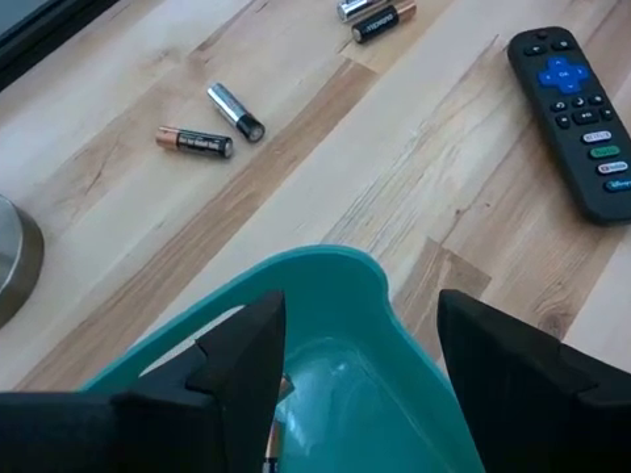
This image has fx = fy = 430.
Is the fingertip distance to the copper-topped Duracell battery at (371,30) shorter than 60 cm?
Yep

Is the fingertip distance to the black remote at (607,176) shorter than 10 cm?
Nope

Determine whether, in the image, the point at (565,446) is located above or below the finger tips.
Below

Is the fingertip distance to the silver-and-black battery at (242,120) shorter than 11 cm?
Nope

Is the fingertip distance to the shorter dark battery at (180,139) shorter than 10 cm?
Nope

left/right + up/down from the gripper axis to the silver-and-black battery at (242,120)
6.1 cm left / 3.5 cm up

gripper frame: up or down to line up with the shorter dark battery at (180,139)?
Up

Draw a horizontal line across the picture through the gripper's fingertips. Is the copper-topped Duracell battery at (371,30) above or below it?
Above

